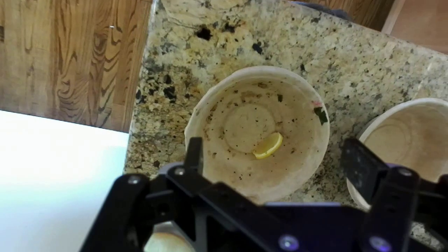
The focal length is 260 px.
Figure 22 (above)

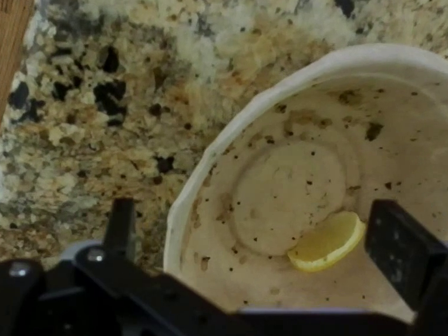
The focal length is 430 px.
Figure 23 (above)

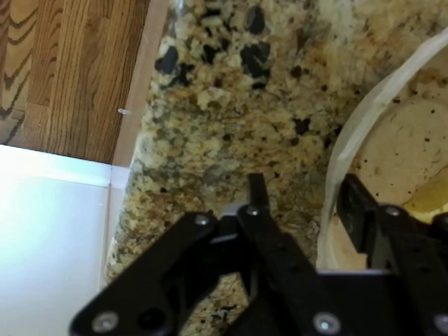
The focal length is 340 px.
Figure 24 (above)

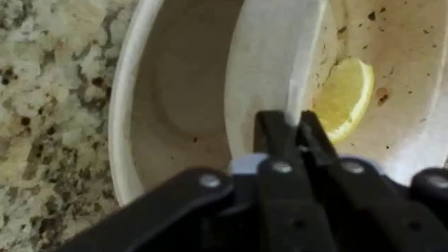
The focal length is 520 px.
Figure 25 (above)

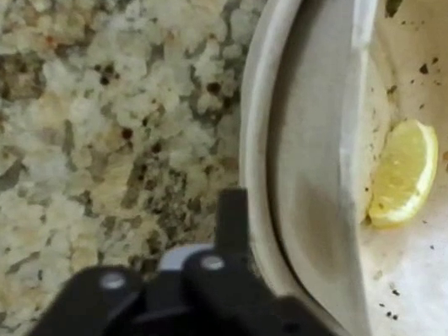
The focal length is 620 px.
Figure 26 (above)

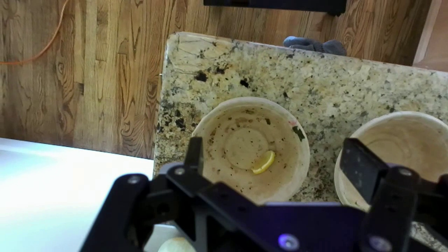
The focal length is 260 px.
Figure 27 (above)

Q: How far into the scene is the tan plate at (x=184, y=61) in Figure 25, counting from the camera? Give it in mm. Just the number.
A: 297
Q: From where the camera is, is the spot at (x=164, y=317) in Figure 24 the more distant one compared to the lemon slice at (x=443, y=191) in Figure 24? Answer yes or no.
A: No
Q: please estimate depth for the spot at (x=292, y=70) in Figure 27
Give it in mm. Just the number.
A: 462
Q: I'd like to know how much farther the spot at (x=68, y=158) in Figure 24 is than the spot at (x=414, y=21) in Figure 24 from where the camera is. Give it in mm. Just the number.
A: 984
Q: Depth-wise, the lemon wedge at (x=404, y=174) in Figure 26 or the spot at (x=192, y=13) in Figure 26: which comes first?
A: spot at (x=192, y=13) in Figure 26
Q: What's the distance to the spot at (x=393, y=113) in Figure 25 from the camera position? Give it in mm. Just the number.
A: 285
